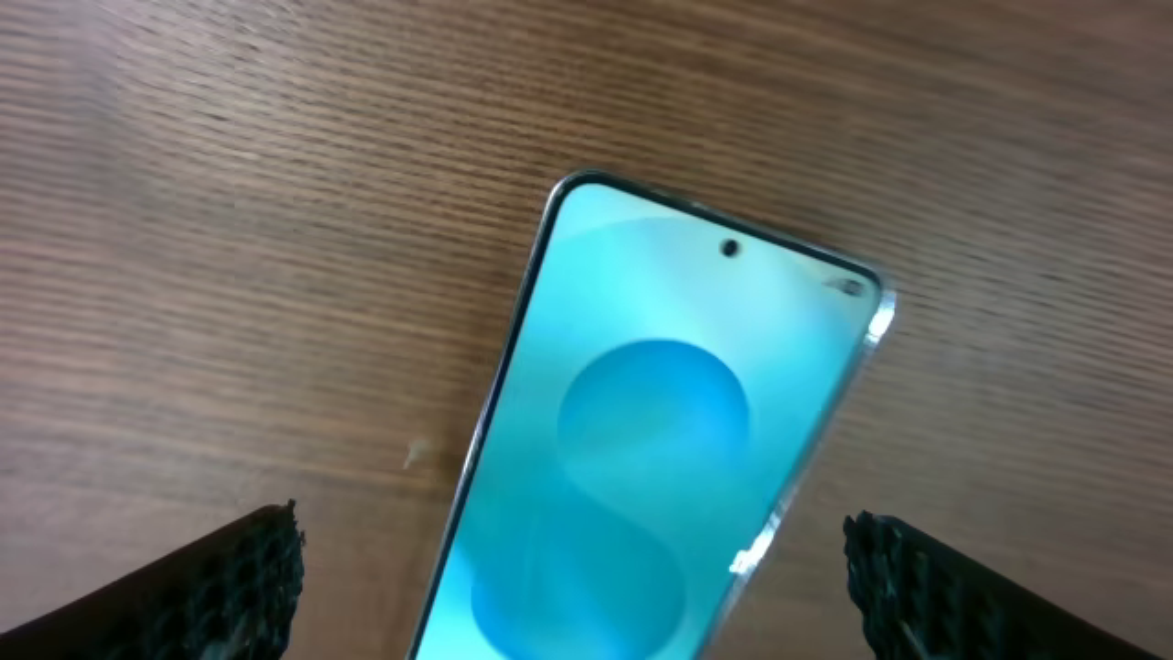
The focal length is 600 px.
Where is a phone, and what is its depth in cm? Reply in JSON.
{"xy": [699, 329], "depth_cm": 12.0}
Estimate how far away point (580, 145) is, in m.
0.115
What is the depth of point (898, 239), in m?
0.124
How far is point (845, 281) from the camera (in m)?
0.117
